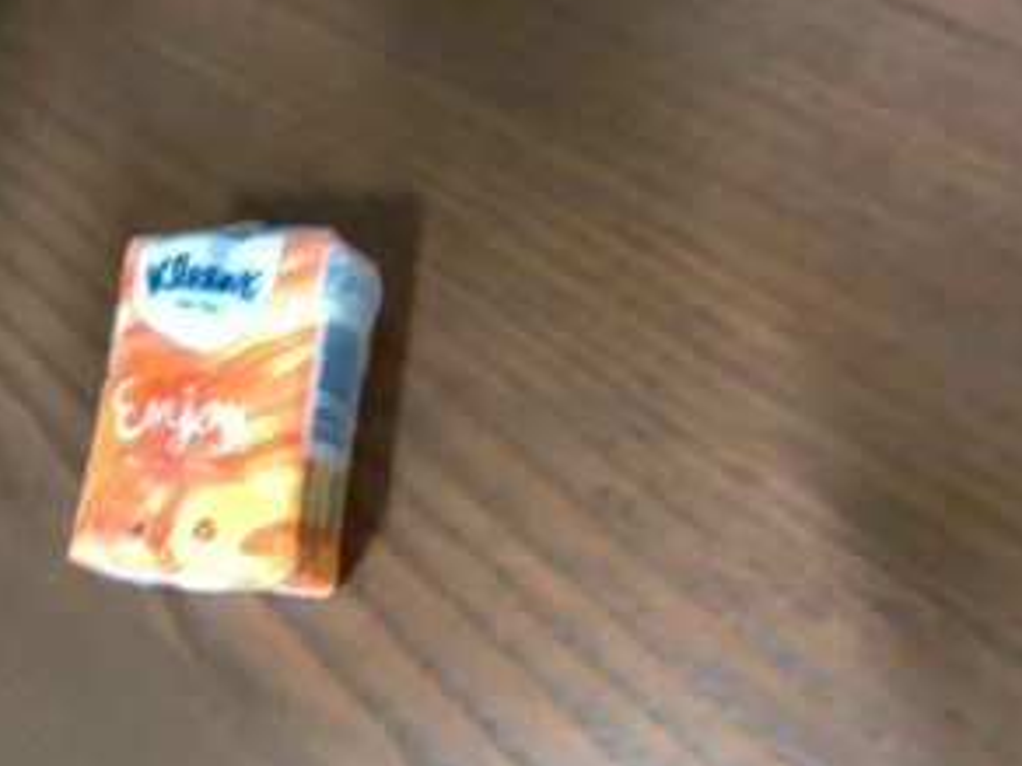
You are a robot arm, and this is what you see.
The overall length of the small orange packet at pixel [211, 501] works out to 7.6 cm.
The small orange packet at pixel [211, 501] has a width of 5.2 cm.
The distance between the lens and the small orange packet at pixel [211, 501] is 22.7 cm.
